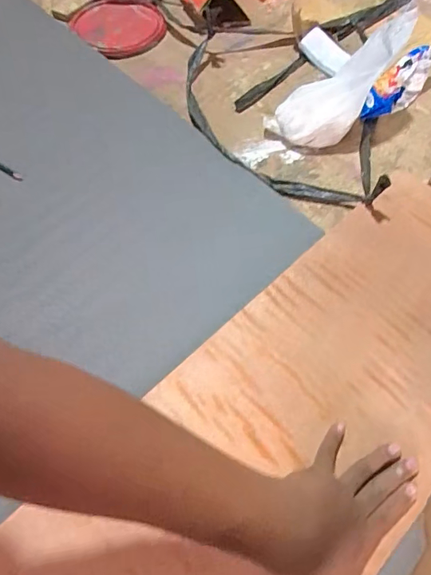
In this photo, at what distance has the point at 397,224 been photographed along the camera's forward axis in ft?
1.980

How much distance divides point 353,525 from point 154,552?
0.187 m

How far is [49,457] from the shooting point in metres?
0.273

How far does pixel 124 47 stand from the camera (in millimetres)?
868

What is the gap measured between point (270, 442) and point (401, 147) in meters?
0.499

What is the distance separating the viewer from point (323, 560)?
347 millimetres

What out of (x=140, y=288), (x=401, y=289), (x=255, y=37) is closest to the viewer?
(x=401, y=289)

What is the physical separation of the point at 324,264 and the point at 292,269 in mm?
43

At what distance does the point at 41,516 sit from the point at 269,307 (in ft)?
1.052

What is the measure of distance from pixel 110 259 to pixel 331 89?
1.354 feet

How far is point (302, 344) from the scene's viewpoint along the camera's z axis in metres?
0.534

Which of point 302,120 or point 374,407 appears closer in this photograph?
point 374,407

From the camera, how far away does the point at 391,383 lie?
0.497m

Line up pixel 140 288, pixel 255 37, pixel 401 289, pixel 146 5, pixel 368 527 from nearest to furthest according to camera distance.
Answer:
pixel 368 527, pixel 401 289, pixel 140 288, pixel 255 37, pixel 146 5

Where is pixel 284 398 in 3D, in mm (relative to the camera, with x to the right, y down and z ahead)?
(80, 124, 504)

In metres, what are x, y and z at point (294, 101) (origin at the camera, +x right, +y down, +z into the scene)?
(0.122, -0.283, 0.670)

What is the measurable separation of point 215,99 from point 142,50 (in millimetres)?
225

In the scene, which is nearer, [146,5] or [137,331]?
[137,331]

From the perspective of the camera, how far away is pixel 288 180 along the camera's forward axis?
26.16 inches

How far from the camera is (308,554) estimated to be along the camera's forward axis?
13.39 inches

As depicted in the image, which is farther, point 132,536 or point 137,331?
point 137,331

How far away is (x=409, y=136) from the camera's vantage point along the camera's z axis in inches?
27.43

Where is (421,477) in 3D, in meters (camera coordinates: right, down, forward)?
(0.212, 0.194, 0.447)
